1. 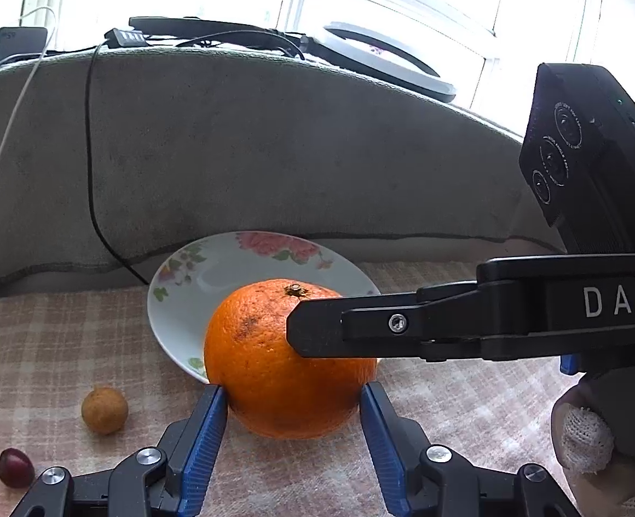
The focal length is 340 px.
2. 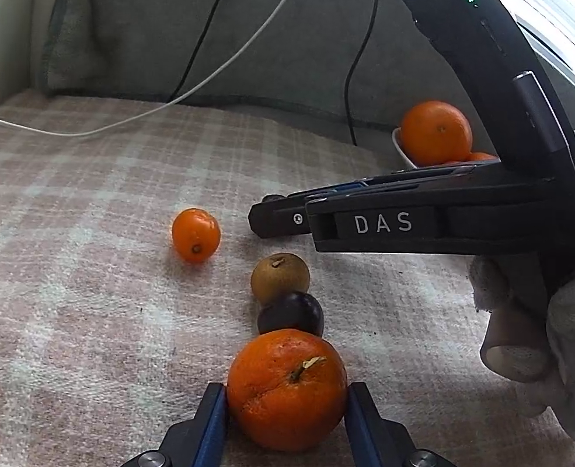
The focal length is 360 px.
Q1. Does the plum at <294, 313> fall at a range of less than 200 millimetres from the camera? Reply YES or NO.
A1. YES

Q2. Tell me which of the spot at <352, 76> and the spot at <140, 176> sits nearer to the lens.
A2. The spot at <140, 176>

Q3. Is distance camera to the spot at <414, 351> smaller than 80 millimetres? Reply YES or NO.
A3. NO

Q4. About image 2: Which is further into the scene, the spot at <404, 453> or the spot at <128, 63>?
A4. The spot at <128, 63>

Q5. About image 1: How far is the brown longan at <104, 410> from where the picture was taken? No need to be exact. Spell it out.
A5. One hundred sixty-one millimetres

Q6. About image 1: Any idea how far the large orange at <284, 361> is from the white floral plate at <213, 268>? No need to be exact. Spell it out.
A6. One hundred ninety-five millimetres

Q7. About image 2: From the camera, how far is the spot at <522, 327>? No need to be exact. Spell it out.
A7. One hundred eighteen millimetres

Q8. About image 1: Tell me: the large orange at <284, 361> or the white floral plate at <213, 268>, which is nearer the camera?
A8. The large orange

